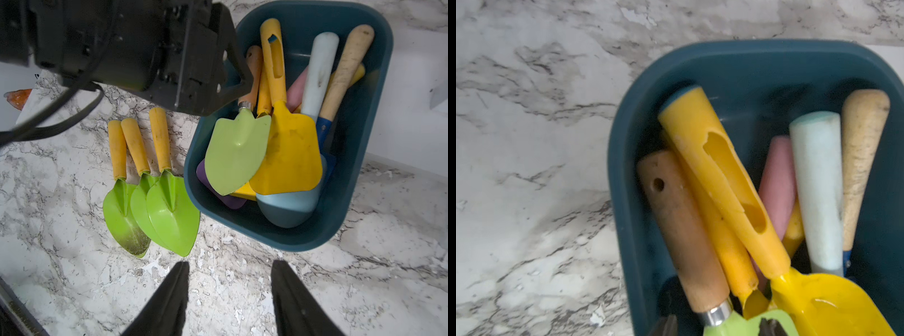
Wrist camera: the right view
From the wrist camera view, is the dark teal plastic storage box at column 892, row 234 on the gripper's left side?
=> No
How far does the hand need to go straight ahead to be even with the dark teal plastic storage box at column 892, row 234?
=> 0.064 meters
